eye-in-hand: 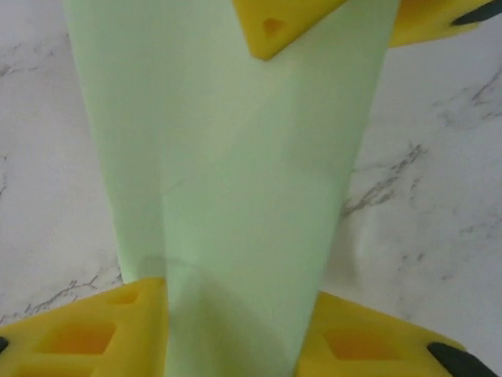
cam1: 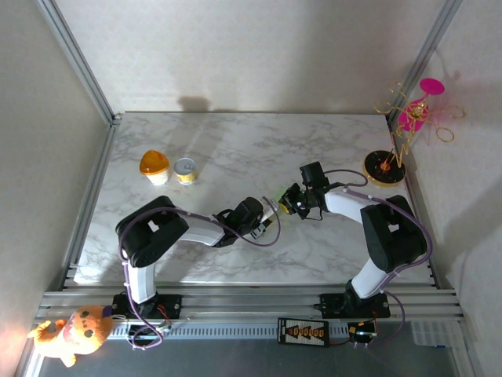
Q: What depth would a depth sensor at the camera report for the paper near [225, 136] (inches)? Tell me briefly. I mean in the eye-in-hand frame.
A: Maybe 3.3 inches.
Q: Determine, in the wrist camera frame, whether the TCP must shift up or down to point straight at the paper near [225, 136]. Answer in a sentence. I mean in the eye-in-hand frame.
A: Camera frame says up.
